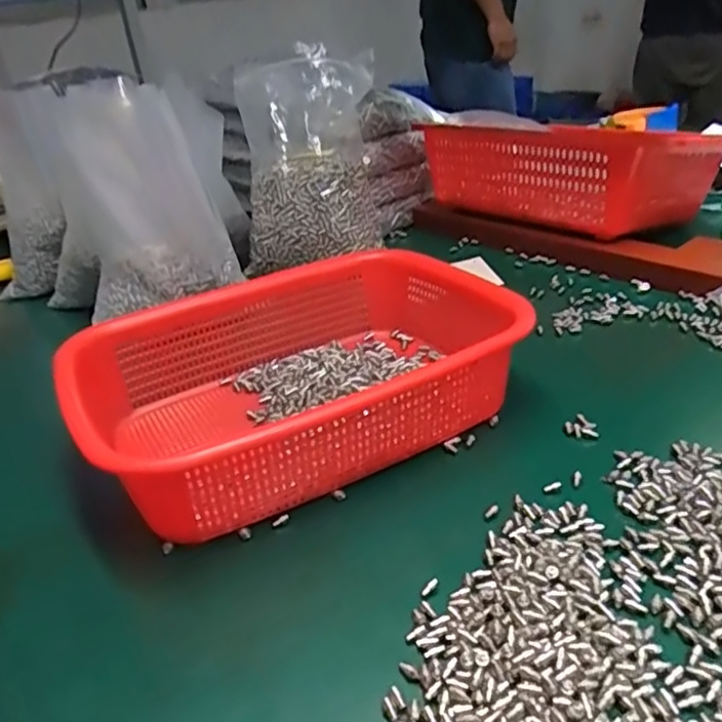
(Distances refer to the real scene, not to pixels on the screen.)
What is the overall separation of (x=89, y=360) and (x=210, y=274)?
15.6cm

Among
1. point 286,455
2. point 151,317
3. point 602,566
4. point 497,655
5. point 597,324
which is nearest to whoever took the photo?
point 497,655

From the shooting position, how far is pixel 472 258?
27.67 inches

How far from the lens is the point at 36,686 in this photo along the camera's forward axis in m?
0.32

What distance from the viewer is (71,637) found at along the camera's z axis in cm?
32.5

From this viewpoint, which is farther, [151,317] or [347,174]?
[347,174]

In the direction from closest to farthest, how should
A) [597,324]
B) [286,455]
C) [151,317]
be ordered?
[286,455], [151,317], [597,324]

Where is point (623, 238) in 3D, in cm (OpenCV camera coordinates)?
(25.6, -12.0, 63.8)

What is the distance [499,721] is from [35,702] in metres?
0.23

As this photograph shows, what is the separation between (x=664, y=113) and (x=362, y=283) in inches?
26.44

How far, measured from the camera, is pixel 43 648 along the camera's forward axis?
31.5cm

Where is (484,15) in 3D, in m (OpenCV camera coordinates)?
(0.374, -1.045, 1.976)

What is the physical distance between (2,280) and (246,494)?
0.64 m

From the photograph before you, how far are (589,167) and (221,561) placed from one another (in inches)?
19.65

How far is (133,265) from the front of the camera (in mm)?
600

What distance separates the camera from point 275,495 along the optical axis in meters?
0.36

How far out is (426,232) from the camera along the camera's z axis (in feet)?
2.66

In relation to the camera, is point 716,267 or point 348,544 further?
point 716,267

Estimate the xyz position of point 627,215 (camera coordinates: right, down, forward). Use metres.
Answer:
(0.254, -0.139, 0.623)

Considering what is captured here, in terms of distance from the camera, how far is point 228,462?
1.078 feet

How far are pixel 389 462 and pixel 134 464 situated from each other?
153 millimetres

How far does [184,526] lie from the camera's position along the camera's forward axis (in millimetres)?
349

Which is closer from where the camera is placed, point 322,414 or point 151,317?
point 322,414
